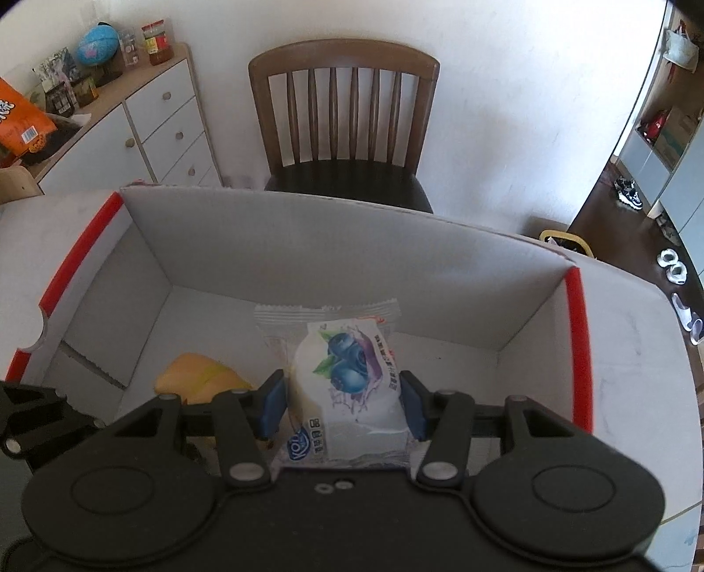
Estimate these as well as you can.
In this image, the depth of the spot at (397, 511) is roughly 0.047 m.
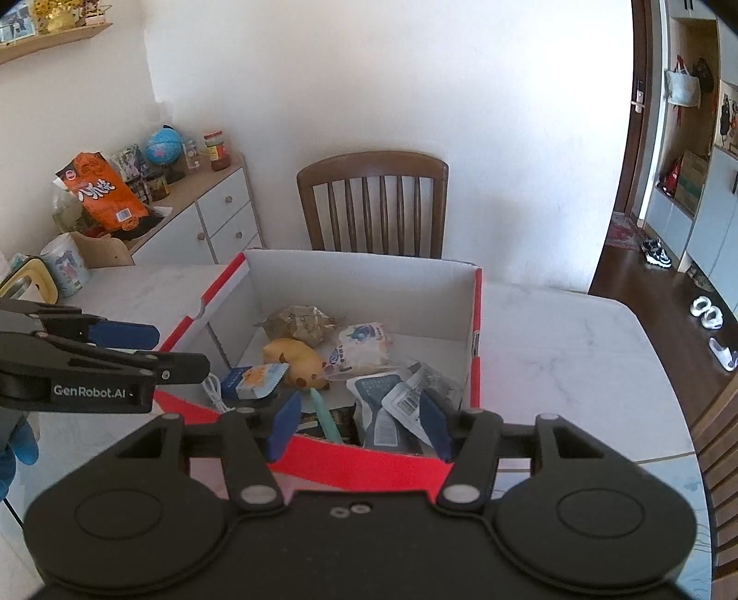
In this image, the depth of the spot at (157, 271) is roughly 0.597 m.
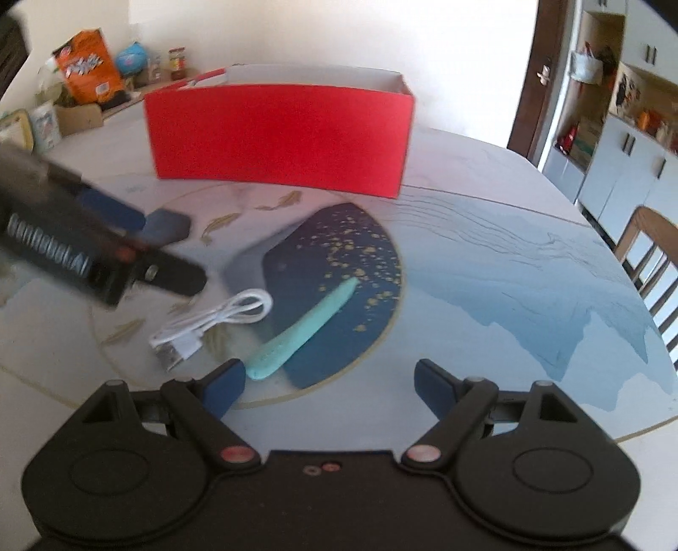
In this image, the depth of the spot at (322, 148) is roughly 0.271 m.
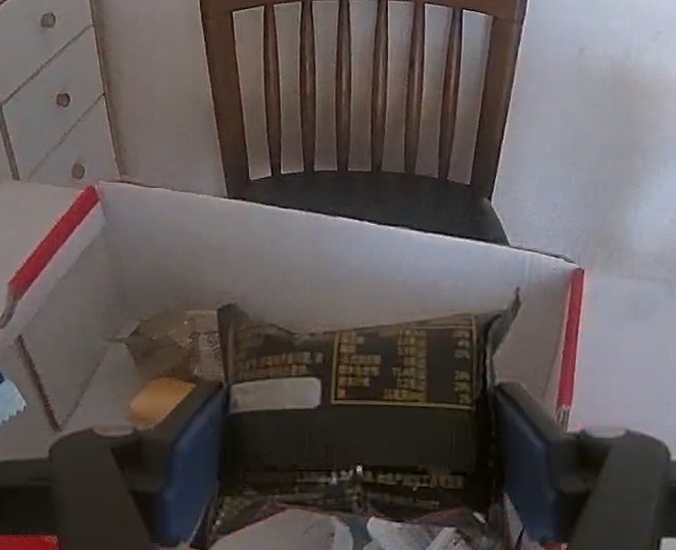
In this image, the depth of the spot at (83, 538) is roughly 0.070 m.
